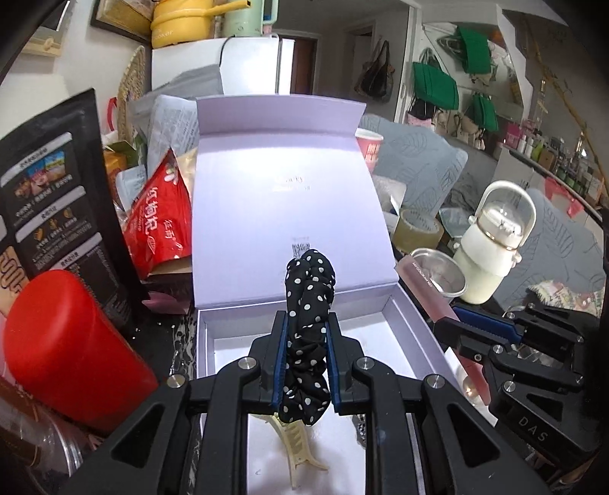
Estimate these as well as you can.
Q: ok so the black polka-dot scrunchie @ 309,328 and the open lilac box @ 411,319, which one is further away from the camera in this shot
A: open lilac box
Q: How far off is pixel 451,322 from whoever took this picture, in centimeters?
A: 11.8
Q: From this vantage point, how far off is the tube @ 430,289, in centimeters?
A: 13.5
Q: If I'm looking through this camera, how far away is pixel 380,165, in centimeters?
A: 67.2
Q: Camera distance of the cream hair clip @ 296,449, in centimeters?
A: 14.3
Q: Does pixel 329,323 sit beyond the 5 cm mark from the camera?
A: Yes
